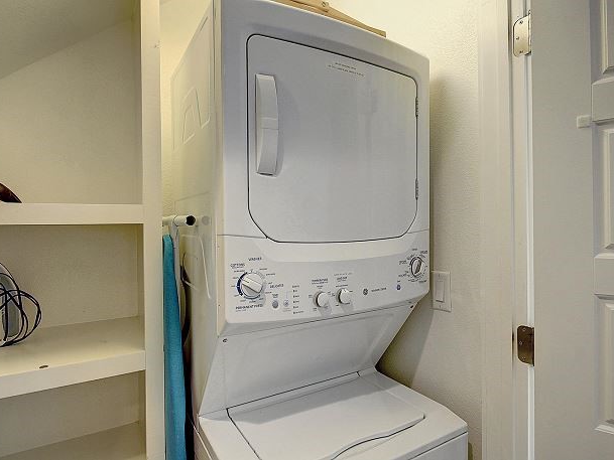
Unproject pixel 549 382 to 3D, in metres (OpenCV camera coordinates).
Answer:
(0.73, 0.46, 1.14)

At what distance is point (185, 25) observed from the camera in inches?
67.6

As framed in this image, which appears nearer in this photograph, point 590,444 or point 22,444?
point 590,444

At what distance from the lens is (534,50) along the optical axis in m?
1.15

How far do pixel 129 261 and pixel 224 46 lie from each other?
3.15ft

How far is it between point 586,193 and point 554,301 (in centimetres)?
33

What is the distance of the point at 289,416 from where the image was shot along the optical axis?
1.20m

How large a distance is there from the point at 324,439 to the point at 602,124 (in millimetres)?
1166

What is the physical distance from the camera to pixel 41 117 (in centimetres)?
136

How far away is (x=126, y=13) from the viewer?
1.41 metres

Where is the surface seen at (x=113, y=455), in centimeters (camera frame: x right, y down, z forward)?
(-65, 76, 128)

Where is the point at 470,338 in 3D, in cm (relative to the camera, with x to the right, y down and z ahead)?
(59, 39, 136)

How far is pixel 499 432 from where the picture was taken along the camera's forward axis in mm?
1258

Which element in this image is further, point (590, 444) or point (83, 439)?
point (83, 439)

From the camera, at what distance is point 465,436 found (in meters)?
1.21

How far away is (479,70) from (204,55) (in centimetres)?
91

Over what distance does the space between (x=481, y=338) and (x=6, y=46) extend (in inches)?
72.8

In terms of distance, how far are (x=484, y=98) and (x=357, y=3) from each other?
2.78 feet

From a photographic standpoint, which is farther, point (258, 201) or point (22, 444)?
point (22, 444)

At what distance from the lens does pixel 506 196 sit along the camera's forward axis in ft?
4.03

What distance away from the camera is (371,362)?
153 centimetres
